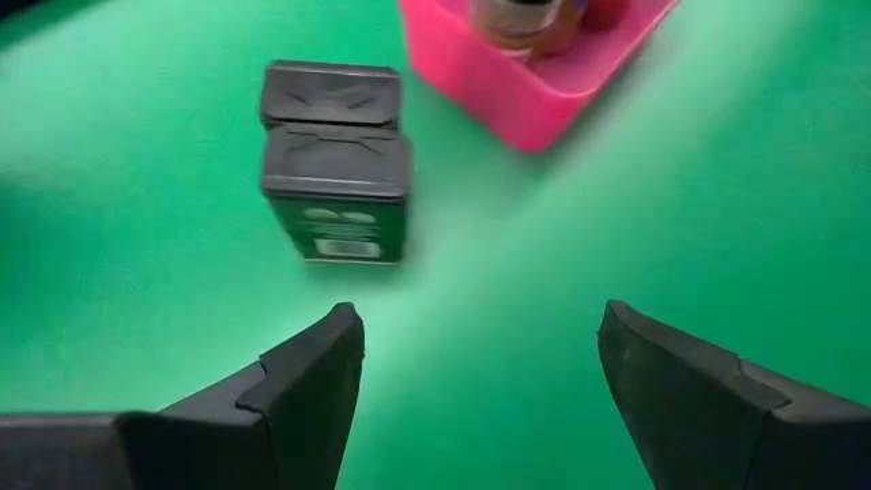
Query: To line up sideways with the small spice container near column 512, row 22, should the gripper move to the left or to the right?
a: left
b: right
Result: b
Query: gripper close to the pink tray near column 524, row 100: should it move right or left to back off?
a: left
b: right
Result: a
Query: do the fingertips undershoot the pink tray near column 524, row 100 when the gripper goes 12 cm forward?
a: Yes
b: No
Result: a
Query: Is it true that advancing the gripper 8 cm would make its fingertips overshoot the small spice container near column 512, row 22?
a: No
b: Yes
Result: a
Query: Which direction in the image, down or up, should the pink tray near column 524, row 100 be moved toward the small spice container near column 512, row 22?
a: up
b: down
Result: a
